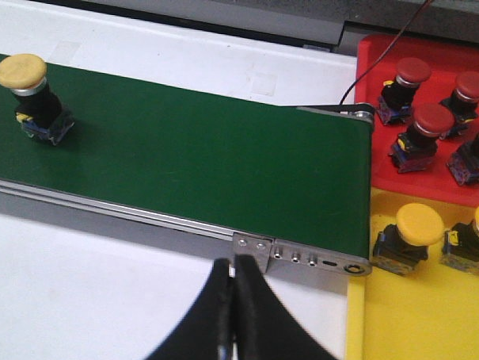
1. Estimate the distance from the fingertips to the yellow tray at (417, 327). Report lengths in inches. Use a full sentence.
The gap from the gripper tips to the yellow tray at (417, 327) is around 11.6 inches.
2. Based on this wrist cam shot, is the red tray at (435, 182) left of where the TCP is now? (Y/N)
N.
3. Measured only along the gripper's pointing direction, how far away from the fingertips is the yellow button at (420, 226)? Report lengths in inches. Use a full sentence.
Moving straight along its axis, the tool tip reaches the level of the yellow button at (420, 226) after 7.3 inches.
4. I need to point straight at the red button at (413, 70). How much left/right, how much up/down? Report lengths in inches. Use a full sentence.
Depth aside, aligning with the red button at (413, 70) needs a move of 7.5 inches to the right and 1.3 inches up.
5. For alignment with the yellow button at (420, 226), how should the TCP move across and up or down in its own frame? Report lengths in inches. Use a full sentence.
Aligning the claw with the yellow button at (420, 226) in the gripper's frame takes 5.8 inches to the right and 2.9 inches down.
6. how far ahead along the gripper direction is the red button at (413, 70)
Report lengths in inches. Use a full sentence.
The forward distance from the fingertips along the approach axis to the red button at (413, 70) is 13.4 inches.
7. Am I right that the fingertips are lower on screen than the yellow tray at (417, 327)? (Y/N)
N.
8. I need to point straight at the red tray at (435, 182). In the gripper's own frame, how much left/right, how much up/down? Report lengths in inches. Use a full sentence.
In the gripper's frame, pointing the fingers straight at the red tray at (435, 182) calls for a shift of 8.6 inches to the right and 3.2 inches down.
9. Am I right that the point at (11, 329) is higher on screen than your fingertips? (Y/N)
N.
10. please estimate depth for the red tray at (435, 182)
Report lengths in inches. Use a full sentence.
Measured from the camera, the red tray at (435, 182) is 17.0 inches away.
